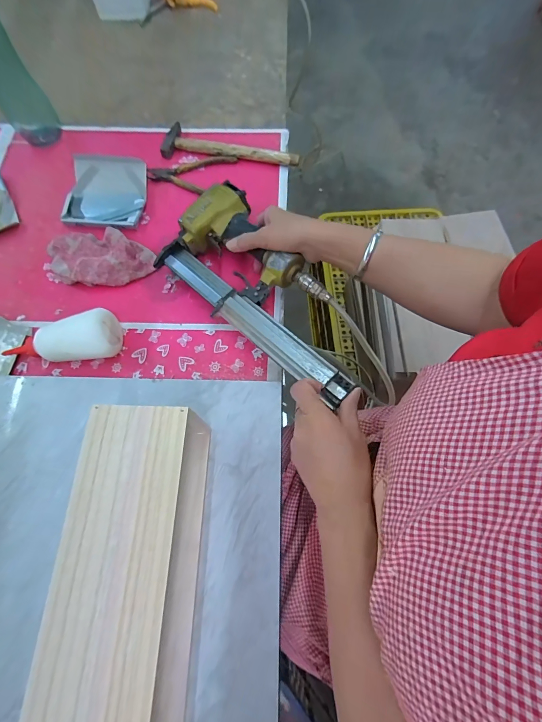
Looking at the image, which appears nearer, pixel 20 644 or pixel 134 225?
pixel 20 644

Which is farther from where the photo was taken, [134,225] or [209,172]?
[209,172]

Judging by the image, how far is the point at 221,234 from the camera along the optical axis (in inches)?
18.33

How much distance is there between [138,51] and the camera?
2.163 ft

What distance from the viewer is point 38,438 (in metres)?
0.402

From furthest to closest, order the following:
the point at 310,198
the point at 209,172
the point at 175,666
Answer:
the point at 310,198, the point at 209,172, the point at 175,666

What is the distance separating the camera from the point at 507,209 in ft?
4.784

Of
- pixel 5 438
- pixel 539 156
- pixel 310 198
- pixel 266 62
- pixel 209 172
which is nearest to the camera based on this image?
pixel 5 438

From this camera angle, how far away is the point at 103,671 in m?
0.215

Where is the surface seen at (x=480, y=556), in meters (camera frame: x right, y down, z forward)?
(0.104, 0.097, 0.157)

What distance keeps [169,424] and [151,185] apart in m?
0.478

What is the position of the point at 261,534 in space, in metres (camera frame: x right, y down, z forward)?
(-0.011, 0.199, 0.362)

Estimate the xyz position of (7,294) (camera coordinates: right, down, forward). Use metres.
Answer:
(-0.409, -0.104, 0.492)

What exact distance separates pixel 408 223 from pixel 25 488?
79.6 cm

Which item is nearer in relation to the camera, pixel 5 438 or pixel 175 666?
pixel 175 666

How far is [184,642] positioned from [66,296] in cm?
47.5

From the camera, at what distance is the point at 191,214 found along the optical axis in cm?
46.1

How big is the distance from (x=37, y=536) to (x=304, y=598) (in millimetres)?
306

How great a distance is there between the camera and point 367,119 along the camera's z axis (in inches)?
62.94

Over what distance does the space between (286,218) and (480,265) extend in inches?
9.16

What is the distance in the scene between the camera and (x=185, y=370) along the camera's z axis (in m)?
0.438

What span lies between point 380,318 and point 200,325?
1.205 ft

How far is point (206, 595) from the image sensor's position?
0.340m
